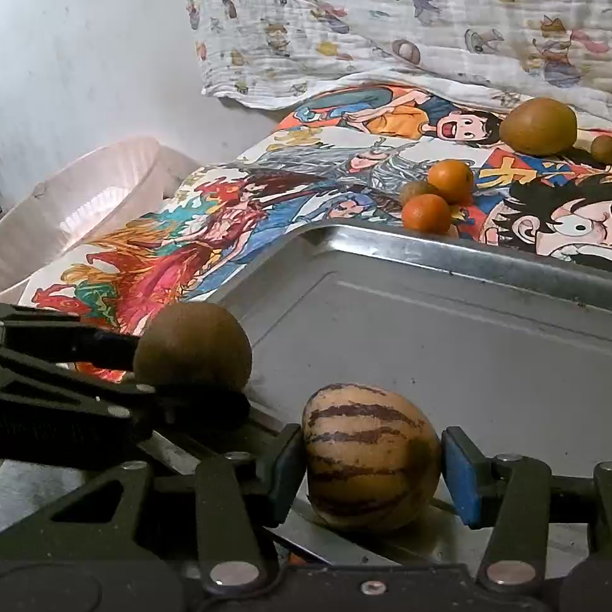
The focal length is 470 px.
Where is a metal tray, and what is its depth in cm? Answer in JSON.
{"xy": [566, 366], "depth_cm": 22.1}
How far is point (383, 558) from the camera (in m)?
0.150
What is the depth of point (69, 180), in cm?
100.1
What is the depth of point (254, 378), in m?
0.243
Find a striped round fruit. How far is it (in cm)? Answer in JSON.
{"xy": [373, 454], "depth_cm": 12.3}
